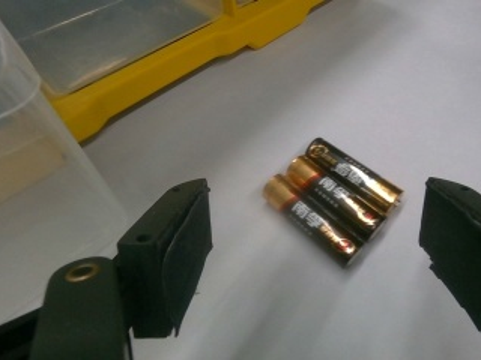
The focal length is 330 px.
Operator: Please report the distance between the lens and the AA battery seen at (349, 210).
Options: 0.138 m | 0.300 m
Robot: 0.138 m
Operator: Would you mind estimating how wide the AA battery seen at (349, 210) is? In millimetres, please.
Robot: 14 mm.
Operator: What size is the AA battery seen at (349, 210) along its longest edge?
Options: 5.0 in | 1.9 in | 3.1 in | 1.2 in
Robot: 1.9 in
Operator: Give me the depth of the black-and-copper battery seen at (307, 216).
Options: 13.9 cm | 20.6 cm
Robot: 13.9 cm
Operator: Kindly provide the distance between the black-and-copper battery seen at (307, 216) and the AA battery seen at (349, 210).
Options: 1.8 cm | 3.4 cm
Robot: 1.8 cm
